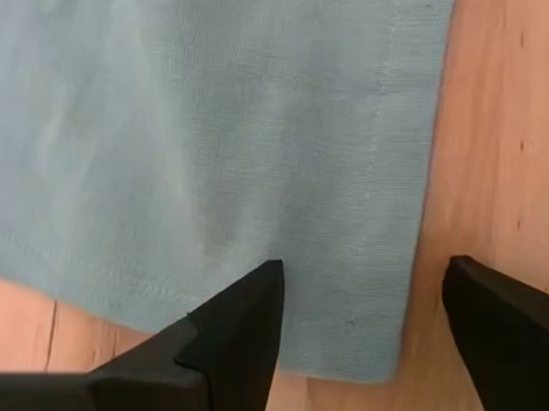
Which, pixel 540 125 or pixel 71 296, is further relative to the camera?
pixel 71 296

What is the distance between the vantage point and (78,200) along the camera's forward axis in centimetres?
12.2

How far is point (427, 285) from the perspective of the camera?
0.307 feet

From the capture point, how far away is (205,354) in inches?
2.44

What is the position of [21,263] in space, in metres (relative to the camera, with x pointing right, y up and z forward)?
(-0.068, -0.016, 0.127)

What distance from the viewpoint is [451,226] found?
0.093 metres

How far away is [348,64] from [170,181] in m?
0.052

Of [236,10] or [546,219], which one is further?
[236,10]

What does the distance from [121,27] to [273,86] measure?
0.048 metres

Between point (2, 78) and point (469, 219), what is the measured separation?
0.133 meters

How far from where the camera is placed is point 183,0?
0.114 m

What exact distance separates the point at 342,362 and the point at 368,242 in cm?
2.7

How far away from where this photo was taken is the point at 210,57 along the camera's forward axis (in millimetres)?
111

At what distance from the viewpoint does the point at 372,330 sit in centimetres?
9.4

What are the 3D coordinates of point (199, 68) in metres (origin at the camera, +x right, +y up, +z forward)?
(-0.018, 0.034, 0.111)

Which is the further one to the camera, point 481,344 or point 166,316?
point 166,316

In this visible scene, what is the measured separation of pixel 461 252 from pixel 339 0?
0.065 meters

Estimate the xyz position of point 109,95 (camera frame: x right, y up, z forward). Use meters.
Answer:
(-0.044, 0.030, 0.124)

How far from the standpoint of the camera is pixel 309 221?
0.101 m

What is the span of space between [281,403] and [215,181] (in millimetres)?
54

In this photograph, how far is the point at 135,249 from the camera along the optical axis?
116mm
